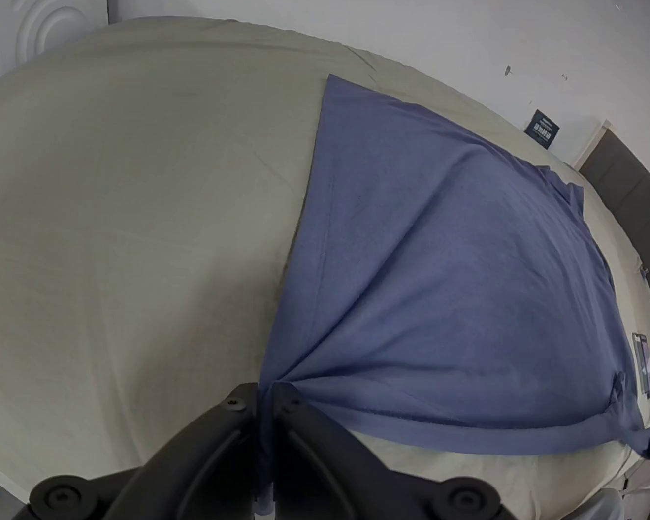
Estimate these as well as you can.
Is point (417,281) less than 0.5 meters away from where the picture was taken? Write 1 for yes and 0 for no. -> 1
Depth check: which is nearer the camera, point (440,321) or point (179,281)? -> Point (179,281)
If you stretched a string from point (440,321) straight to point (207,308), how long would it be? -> 0.162 meters
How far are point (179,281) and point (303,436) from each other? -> 0.121 meters
